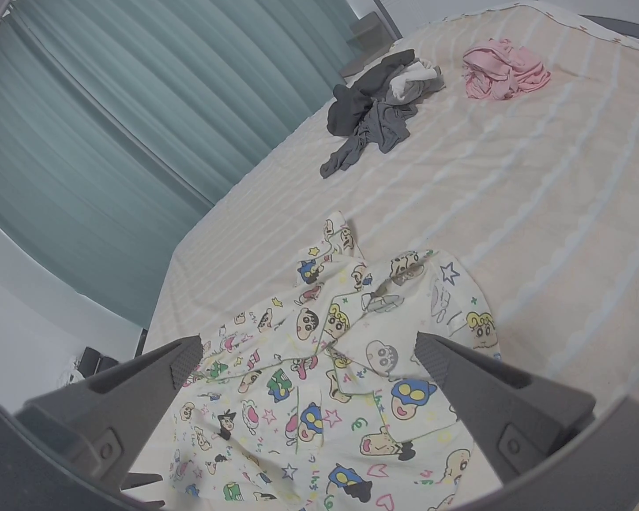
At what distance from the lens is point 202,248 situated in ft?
3.170

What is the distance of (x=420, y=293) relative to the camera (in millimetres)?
288

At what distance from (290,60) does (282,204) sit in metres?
1.167

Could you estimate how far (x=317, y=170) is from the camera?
674mm

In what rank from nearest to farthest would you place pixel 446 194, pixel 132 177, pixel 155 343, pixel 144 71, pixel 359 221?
1. pixel 446 194
2. pixel 359 221
3. pixel 155 343
4. pixel 144 71
5. pixel 132 177

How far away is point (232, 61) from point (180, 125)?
1.731 ft

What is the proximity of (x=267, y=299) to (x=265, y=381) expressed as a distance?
0.498 ft

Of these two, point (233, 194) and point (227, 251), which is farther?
point (233, 194)

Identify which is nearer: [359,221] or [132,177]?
[359,221]

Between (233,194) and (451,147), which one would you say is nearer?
(451,147)

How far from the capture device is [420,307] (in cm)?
27.9

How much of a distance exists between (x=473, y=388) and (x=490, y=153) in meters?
0.400

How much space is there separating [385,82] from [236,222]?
0.715 m

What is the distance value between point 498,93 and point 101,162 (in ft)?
6.689

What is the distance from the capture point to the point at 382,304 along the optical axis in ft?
0.994

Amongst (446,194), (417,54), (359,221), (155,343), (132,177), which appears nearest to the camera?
(446,194)

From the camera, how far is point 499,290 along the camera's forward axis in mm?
224

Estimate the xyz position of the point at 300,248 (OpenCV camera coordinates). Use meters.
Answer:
(-0.042, -0.014, 0.502)

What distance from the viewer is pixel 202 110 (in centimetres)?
114.5

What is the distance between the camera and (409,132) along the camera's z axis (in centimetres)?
48.1

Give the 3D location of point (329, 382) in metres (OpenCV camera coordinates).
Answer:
(0.015, 0.168, 0.288)

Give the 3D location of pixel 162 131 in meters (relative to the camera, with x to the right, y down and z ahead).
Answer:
(-1.011, -0.772, 1.128)

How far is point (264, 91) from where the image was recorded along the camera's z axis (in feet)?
3.959
